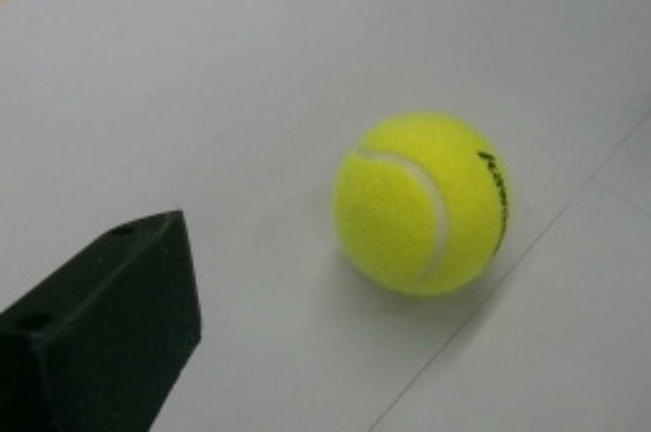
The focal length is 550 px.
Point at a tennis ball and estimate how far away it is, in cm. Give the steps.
Position in the image: (420, 194)
Edge pixels: (420, 113), (420, 293)
Apparent span = 293 - 113 = 180 px
True span ≈ 6.2 cm
Depth = focal length × true span / apparent span = 550 × 6.2 / 180 = 18.9 cm
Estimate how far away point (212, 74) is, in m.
0.279
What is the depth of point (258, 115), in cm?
26.8
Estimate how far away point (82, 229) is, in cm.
22.6
